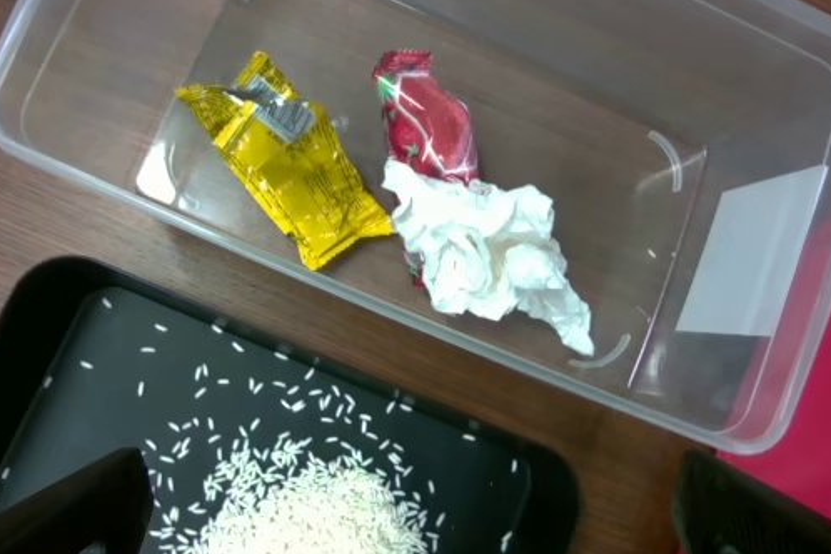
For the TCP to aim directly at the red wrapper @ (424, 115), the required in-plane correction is 4 millimetres right and 31 millimetres up.
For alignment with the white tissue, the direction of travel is right.
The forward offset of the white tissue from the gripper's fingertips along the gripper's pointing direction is 159 millimetres.
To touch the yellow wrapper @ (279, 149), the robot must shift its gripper 59 millimetres left, 22 millimetres up and 167 millimetres forward.
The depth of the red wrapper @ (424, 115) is 260 millimetres.
